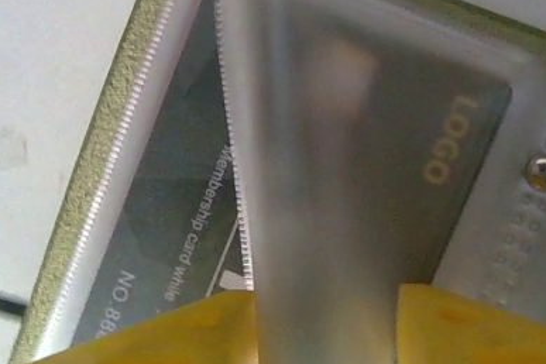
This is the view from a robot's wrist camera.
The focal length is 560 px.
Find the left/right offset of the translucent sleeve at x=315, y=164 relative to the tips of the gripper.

2 millimeters left or so.

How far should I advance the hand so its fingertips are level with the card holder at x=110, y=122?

Approximately 25 millimeters.

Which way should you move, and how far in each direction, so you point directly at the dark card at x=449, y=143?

Go 20 millimeters right and 27 millimeters up.

